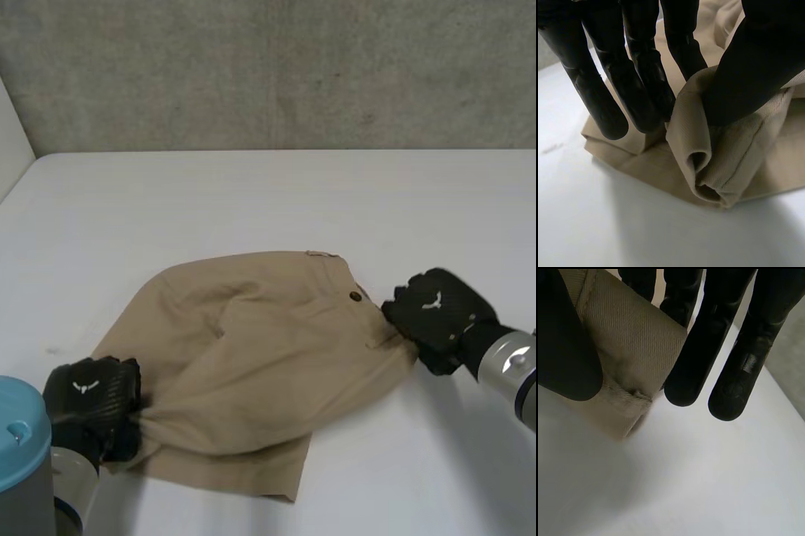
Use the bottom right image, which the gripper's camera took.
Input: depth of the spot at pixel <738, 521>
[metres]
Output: Roughly 0.242 m.
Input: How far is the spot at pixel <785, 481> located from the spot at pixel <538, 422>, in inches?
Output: My estimate is 12.4 in.
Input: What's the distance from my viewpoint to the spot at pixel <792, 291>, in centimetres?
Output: Maybe 11.0 cm.
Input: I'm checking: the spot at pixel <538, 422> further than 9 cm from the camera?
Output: yes
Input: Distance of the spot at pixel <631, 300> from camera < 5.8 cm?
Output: no
